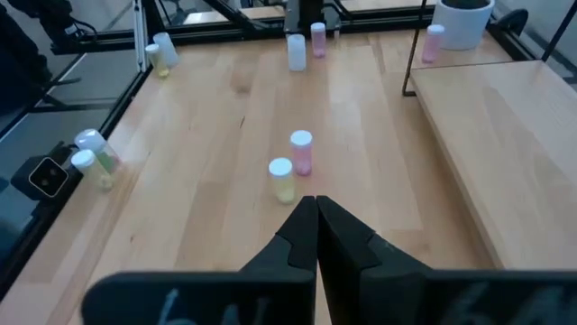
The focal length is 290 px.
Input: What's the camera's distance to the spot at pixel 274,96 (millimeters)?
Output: Depth: 529 millimeters.
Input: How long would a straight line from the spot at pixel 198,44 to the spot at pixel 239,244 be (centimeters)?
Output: 54.7 centimeters or so.
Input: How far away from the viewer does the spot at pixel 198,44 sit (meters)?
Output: About 0.703 meters.
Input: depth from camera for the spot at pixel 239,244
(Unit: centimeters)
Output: That's 33.8 centimeters.
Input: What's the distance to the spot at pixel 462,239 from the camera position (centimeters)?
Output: Around 31.1 centimeters.
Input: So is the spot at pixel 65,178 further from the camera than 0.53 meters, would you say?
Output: no
